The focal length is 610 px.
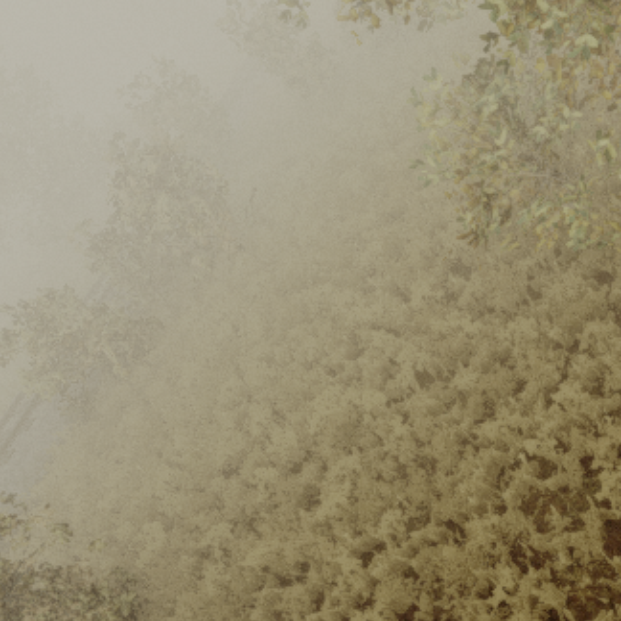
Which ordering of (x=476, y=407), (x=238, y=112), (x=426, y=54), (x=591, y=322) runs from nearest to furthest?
(x=591, y=322), (x=476, y=407), (x=426, y=54), (x=238, y=112)

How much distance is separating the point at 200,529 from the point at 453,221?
22.0 feet

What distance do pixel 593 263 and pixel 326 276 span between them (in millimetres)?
6017

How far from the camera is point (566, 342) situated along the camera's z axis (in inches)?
308

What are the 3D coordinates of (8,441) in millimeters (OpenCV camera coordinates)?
(-8134, 3729, 18841)

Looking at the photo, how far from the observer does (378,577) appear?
7.33 meters

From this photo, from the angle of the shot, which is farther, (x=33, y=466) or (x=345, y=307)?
(x=33, y=466)

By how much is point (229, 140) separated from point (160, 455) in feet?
51.2

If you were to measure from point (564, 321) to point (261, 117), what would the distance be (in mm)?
21150

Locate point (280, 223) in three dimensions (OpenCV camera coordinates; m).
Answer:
(-0.69, -2.45, 18.22)

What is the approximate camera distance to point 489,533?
20.9 feet

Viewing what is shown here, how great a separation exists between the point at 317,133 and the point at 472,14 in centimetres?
594

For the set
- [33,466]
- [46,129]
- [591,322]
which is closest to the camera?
[591,322]

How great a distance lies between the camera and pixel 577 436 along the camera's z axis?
21.0 feet

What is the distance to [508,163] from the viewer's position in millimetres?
7643

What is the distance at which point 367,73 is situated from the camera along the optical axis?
2126 cm

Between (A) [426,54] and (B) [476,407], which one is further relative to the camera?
(A) [426,54]

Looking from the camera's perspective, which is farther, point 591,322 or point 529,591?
point 591,322

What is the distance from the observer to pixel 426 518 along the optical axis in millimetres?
7725

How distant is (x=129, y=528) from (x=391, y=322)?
239 inches

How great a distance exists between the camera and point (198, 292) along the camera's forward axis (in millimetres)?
18665

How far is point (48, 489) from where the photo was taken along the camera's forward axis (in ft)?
49.0

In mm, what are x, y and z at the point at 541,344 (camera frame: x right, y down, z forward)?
(3281, 474, 8229)
